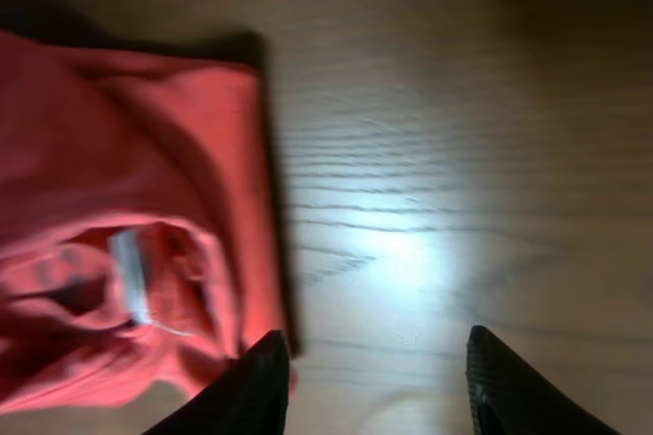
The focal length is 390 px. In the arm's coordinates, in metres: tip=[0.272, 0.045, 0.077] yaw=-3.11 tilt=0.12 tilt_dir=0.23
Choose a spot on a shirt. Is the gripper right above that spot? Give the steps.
Shirt: pixel (126, 218)
Going straight down, the gripper lands at: (399, 204)
Gap right in the picture ≈ -0.099 m
Gap up in the picture ≈ 0.009 m (measured parallel to the ground, though from here the point appears below the landing spot)
Picture right, in the arm's axes = (cos(yaw), sin(yaw)) = (cos(-3.11), sin(-3.11)) = (-1.000, -0.032)
Picture up, in the arm's axes = (-sin(yaw), cos(yaw)) = (0.032, -1.000)
Move = gap right × picture right + gap up × picture up = -0.099 × (-1.000, -0.032) + 0.009 × (0.032, -1.000) = (0.099, -0.006) m
New position = tip + move = (0.272, 0.045) + (0.099, -0.006) = (0.371, 0.039) m
Distance to move = √(0.099² + (-0.006)²) = 0.099 m
Lined up (within 0.02 m)? 0.099 ≥ 0.02, so no
